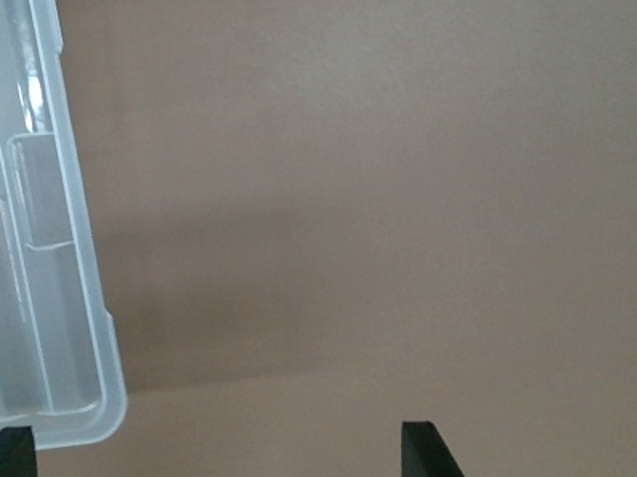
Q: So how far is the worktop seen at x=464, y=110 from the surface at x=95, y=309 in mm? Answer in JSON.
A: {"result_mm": 396}
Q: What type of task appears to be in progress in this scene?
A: Possibly handling a container
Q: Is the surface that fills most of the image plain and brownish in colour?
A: Yes, the surface is plain and brownish.
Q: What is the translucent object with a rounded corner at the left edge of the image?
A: It is a clear plastic container.
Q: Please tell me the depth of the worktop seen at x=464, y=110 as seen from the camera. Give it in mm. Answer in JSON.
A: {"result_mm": 623}
